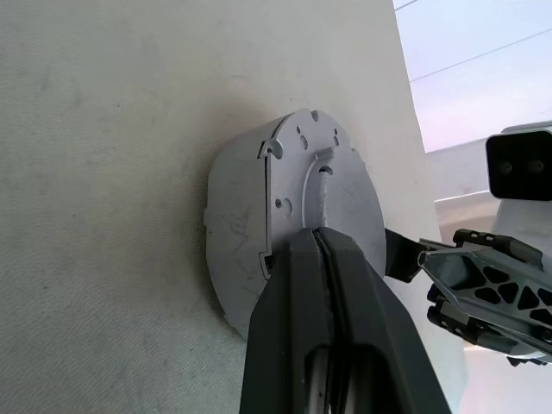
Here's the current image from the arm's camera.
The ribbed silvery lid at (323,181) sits 11.8 centimetres from the camera.
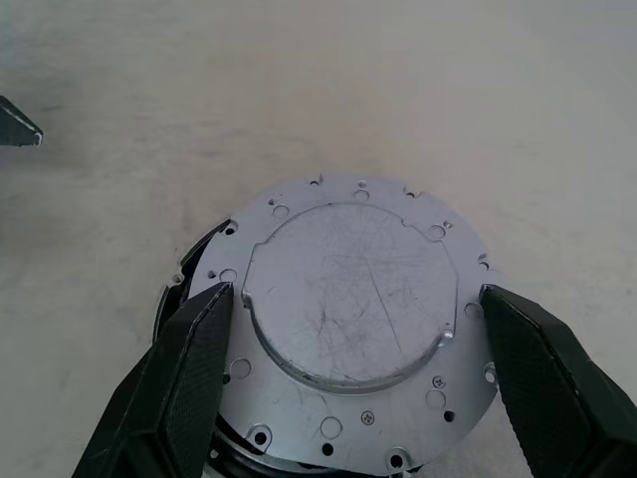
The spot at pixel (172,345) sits 7.3 centimetres from the camera.
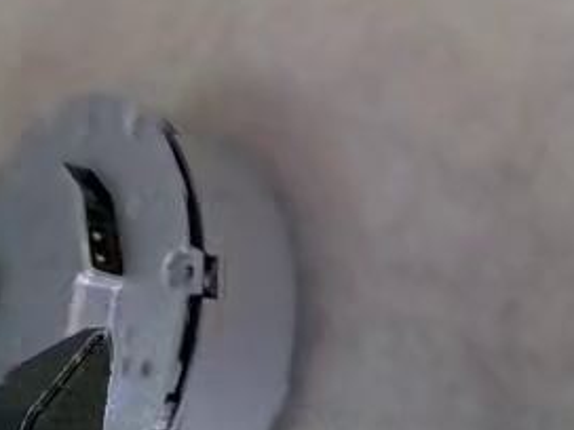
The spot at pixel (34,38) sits 26.2 centimetres from the camera.
